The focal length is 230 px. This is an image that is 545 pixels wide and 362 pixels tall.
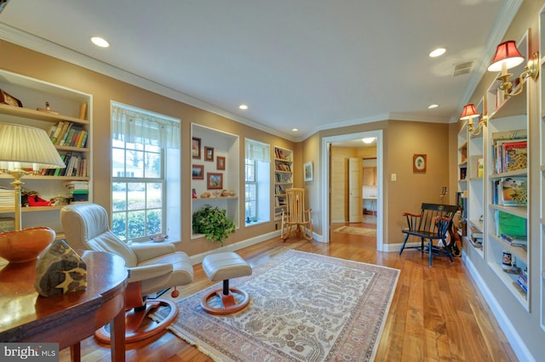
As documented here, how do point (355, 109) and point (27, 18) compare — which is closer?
point (27, 18)

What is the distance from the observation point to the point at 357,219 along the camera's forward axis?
690cm

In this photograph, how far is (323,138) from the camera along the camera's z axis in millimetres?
4664

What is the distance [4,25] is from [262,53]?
2.02m

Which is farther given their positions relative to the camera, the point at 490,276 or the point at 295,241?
the point at 295,241

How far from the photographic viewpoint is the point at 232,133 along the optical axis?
3.97 meters

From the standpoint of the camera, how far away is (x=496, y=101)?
2.17 m

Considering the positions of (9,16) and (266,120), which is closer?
(9,16)

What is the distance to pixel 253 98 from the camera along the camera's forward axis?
3.21m

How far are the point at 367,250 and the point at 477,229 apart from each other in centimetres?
156

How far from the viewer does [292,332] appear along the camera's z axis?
1747 mm

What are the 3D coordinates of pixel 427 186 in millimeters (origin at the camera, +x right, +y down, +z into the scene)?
(2768, 99, 4023)

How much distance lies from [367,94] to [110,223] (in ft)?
11.5

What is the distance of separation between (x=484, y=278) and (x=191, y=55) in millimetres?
3775

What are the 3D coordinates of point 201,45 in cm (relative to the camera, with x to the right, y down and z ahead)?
(-64, -122, 203)

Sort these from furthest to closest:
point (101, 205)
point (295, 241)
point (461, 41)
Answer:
point (295, 241)
point (101, 205)
point (461, 41)

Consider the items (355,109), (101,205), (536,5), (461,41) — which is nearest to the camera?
(536,5)

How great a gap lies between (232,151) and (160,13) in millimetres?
2618

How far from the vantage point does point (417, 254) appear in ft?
12.2

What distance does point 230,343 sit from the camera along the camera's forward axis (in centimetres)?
163

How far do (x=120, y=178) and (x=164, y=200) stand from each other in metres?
0.65

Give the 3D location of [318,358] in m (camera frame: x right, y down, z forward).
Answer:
(0.30, 1.18, 1.50)

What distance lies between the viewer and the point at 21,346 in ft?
1.81
